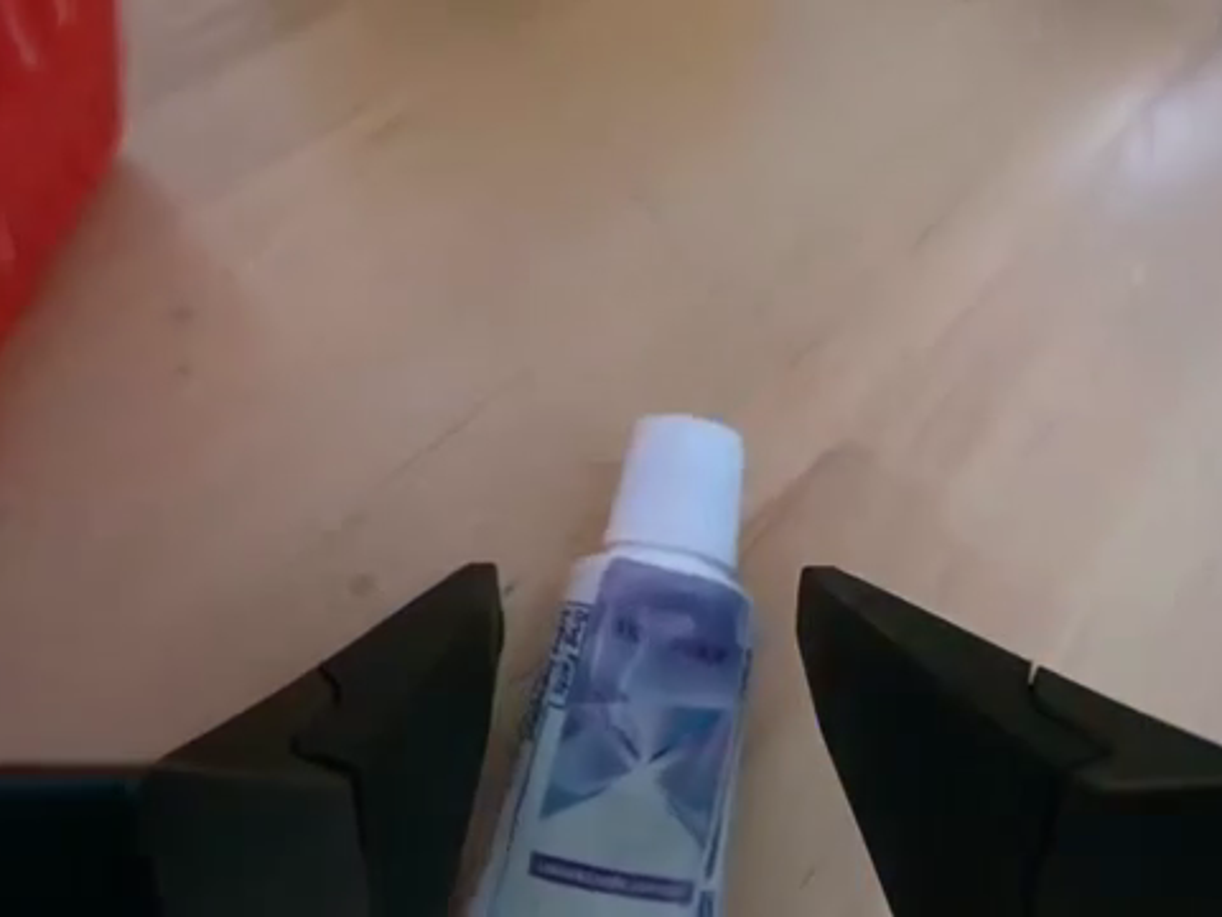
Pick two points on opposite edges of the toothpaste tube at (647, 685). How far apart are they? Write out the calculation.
Physical span ≈ 2.4 cm
Edges: (548, 654), (743, 715)
Apparent span = √((743 - 548)² + (715 - 654)²) = 204 px
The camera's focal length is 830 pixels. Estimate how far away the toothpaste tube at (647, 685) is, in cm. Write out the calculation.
Depth = focal length · physical span / apparent span = 830 · 2.4 / 204 = 9.8 cm
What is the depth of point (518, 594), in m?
0.110
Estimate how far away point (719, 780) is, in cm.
9.4
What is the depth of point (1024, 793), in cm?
6.1
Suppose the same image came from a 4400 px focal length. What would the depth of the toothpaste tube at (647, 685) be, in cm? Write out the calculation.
Depth = focal length · physical span / apparent span = 4400 · 2.4 / 204 = 51.8 cm
